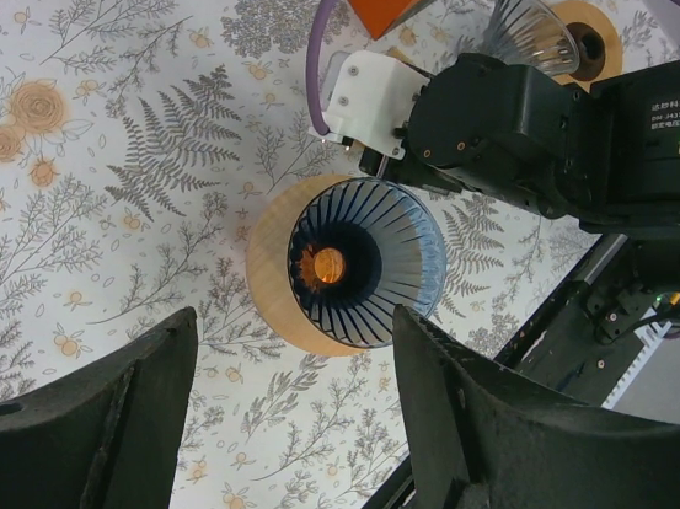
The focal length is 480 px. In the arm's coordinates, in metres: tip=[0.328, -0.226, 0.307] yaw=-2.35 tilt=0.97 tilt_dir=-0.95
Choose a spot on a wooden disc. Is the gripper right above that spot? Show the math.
Wooden disc: at (280, 310)
Spot straight below the gripper: (220, 303)
Offset right in the picture: about 0.025 m
Offset up in the picture: about -0.002 m
Picture right, in the arm's axes = (cos(yaw), sin(yaw)) = (cos(-2.35), sin(-2.35)) = (-0.703, -0.711)
Picture up, in the arm's axes = (-sin(yaw), cos(yaw)) = (0.711, -0.703)
Move = offset right * picture right + offset up * picture up = 0.025 * (-0.703, -0.711) + (-0.002) * (0.711, -0.703) = (-0.019, -0.016) m
Target = tip + move = (0.328, -0.226) + (-0.019, -0.016) = (0.309, -0.242) m
Length of the move = sqrt((-0.019)^2 + (-0.016)^2) = 0.025 m
Lined up (within 0.02 m)? 0.025 >= 0.02, so no
